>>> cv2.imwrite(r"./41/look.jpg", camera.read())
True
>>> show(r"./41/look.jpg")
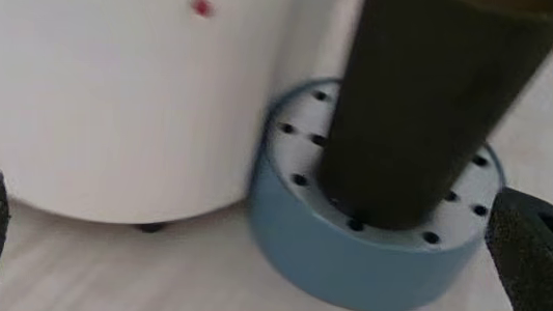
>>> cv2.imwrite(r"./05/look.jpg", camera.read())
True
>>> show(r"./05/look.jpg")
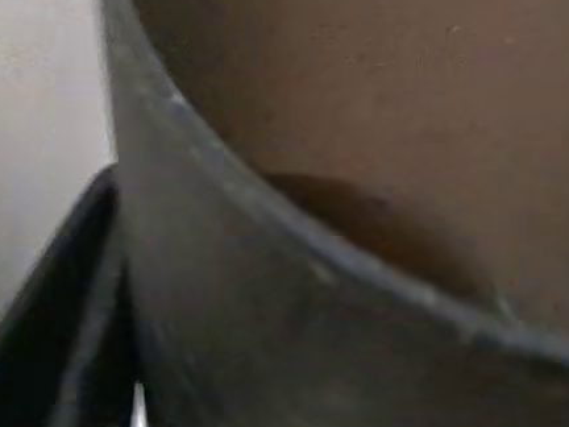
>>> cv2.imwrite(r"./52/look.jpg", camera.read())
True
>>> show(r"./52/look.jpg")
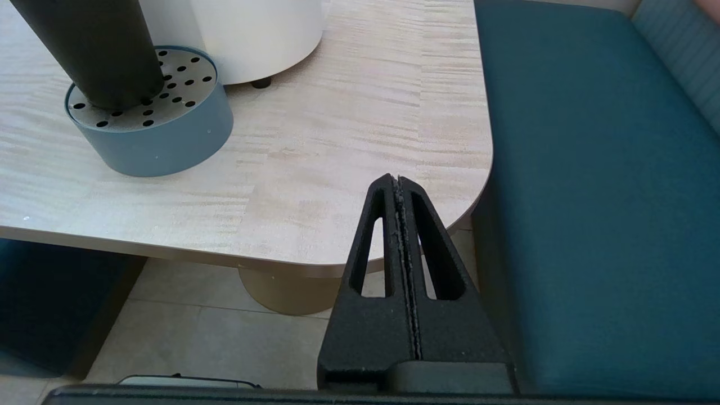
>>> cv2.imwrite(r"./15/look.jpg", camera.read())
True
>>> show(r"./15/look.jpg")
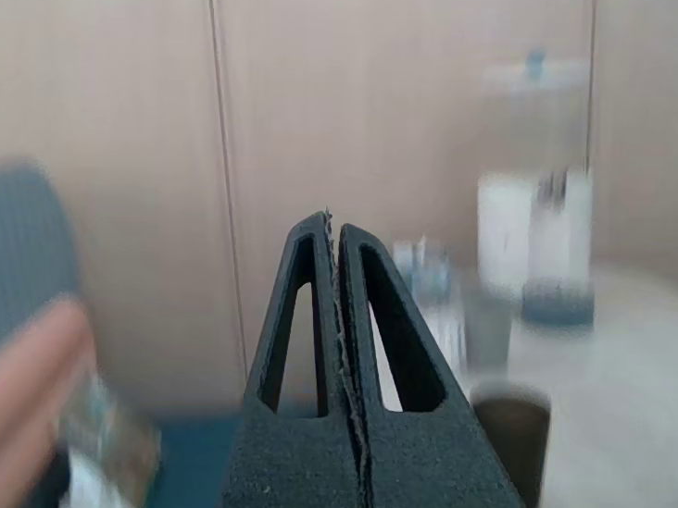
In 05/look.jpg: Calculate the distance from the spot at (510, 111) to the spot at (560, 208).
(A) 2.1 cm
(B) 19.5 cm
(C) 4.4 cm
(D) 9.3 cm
(A)
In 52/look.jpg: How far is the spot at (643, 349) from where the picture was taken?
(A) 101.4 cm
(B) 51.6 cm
(B)
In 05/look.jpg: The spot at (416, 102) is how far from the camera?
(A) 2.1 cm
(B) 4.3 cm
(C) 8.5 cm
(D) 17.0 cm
(D)
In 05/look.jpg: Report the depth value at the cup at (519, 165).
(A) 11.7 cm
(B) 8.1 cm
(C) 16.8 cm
(C)
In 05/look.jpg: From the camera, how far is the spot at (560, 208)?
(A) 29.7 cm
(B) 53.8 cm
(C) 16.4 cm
(C)
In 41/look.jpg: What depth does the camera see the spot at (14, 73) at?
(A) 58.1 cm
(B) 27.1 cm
(B)
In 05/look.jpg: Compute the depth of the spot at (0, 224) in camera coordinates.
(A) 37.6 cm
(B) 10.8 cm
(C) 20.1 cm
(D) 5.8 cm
(B)
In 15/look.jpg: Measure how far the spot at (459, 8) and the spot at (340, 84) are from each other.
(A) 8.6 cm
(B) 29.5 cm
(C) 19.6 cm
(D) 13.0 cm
(B)
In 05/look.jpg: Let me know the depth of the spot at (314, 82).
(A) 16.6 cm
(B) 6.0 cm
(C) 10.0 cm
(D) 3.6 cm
(A)
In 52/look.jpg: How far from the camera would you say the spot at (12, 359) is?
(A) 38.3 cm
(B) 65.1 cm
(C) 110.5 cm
(B)
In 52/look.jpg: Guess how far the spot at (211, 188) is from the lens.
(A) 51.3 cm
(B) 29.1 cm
(B)
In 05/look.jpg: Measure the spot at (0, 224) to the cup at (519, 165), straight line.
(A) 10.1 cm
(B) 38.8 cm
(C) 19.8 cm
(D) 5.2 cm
(A)
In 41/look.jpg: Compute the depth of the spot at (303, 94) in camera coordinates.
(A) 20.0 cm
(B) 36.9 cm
(B)
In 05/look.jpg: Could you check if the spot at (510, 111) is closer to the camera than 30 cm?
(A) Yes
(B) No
(A)
